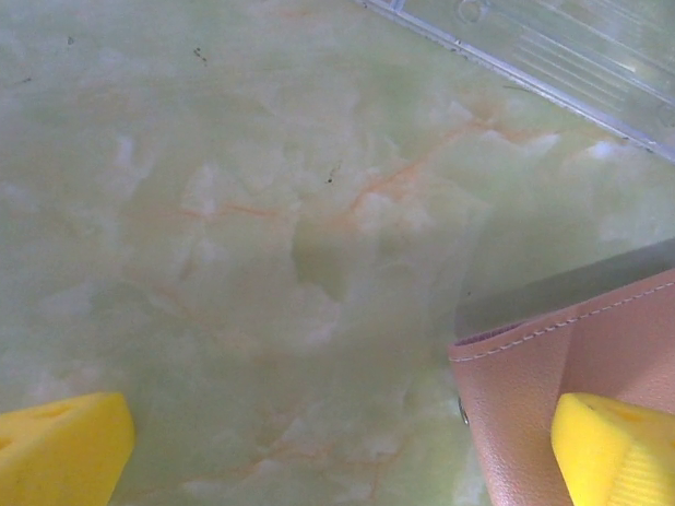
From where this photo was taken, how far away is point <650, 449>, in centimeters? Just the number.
6.7
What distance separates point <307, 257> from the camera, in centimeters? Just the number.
10.2
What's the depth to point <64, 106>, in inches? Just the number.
3.8
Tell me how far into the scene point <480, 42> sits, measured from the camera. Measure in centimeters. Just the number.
11.2
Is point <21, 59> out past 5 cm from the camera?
Yes.
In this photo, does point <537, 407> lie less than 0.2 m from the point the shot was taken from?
Yes.
